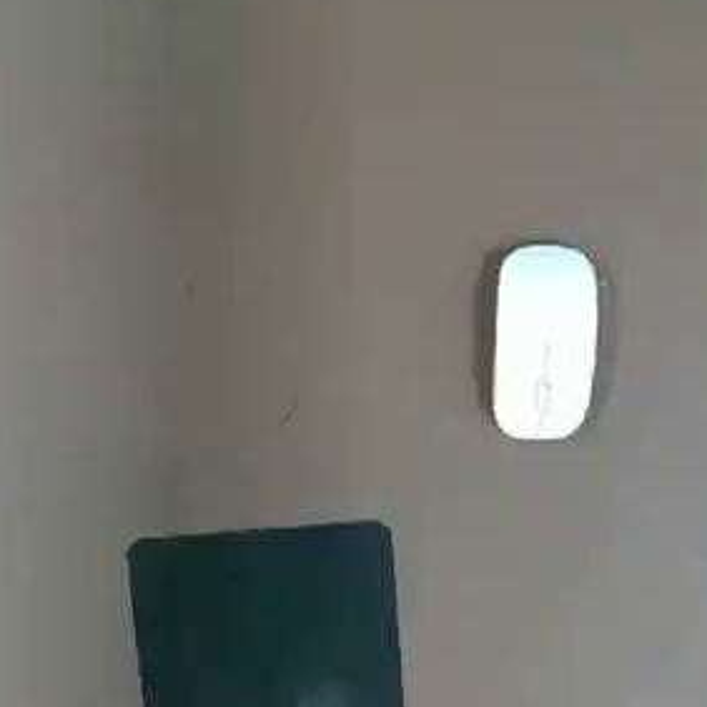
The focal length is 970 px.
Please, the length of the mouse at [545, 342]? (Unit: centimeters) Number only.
11.5

